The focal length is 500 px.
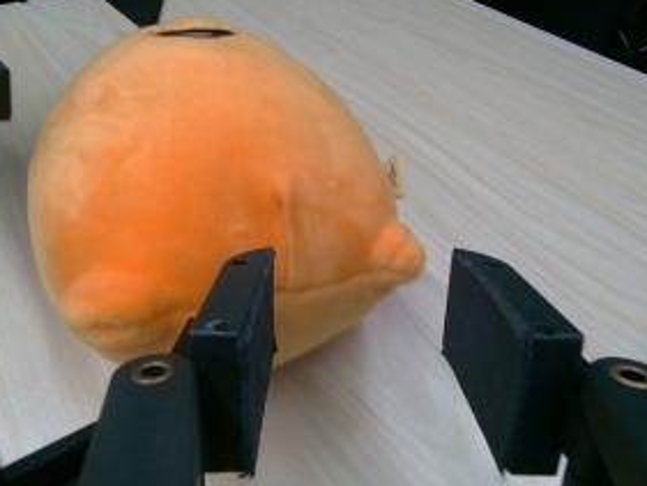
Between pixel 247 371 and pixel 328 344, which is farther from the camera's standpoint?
pixel 328 344

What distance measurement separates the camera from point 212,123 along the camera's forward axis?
0.455 feet

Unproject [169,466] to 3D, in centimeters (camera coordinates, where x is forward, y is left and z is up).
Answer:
(4.9, 1.5, -2.2)

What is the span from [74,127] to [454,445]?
167 mm

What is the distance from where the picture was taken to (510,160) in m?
0.320

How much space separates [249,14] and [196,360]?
0.466 metres

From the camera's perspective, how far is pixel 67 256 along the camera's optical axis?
132 millimetres

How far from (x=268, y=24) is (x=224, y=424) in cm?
44.6

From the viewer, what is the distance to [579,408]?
6.8 centimetres

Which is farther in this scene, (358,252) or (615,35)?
(615,35)

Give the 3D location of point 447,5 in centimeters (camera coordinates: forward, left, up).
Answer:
(51.4, -12.6, 24.1)

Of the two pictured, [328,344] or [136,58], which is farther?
[328,344]

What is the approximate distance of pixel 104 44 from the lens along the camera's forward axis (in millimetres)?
409

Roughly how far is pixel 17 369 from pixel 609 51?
66.74 inches

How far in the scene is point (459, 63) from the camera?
0.418m

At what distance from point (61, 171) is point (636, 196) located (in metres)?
0.305

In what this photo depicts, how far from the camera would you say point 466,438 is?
0.186 m

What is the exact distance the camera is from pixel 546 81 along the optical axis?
0.403m

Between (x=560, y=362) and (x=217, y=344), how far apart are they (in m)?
0.048

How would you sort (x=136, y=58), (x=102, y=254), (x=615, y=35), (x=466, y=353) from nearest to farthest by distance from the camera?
(x=466, y=353)
(x=102, y=254)
(x=136, y=58)
(x=615, y=35)

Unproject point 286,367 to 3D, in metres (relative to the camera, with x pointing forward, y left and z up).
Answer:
(0.203, 0.015, -0.051)

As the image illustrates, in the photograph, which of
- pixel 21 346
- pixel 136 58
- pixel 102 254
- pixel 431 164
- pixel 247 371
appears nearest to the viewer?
pixel 247 371

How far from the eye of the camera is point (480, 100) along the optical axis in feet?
1.228
